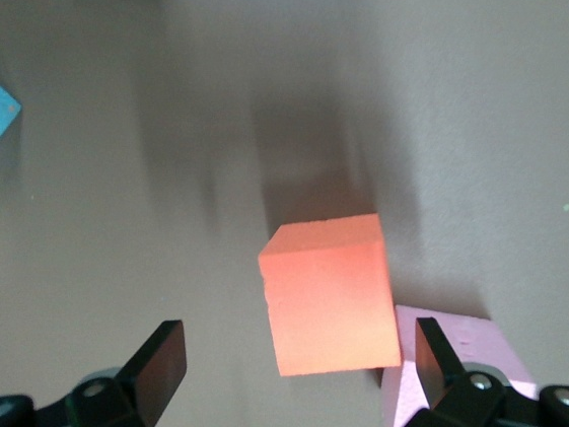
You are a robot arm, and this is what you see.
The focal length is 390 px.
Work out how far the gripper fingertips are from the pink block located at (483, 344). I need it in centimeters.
About 9.9 cm
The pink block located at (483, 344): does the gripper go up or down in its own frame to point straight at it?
Down
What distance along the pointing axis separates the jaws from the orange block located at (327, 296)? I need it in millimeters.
About 15 mm
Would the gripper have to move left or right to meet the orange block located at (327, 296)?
Right
